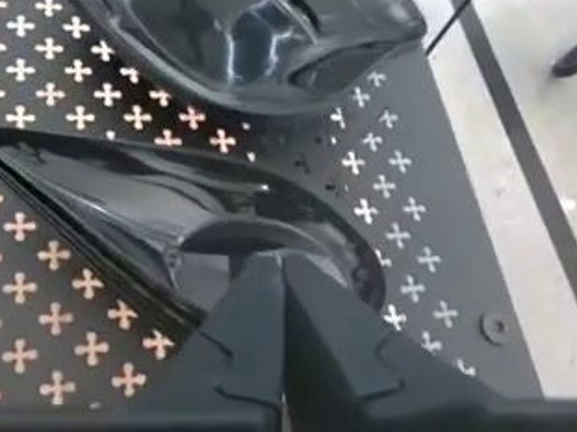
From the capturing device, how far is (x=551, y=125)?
163.2 cm

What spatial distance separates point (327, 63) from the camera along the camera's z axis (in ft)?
0.566

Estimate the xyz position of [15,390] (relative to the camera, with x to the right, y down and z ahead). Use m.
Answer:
(-0.061, 0.039, 0.131)

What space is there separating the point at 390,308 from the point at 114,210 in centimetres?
8.2

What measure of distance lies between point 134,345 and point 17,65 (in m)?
0.086

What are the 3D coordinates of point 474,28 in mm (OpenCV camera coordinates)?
(510, -522, 1700)

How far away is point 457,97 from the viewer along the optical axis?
157.0 cm

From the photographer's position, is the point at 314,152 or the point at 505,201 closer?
the point at 314,152

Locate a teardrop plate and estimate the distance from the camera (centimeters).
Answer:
[193, 212], 14.4 centimeters

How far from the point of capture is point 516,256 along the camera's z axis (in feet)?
4.658

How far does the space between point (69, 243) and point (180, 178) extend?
0.108ft

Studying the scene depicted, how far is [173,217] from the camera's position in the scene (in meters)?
0.141

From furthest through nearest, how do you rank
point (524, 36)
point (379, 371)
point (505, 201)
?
point (524, 36), point (505, 201), point (379, 371)

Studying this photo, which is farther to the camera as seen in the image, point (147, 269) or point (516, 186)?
point (516, 186)

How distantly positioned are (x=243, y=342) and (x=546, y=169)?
1.624 meters

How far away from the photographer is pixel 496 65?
166.4 centimetres

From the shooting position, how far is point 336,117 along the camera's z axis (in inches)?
7.55

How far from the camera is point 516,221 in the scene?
4.799ft
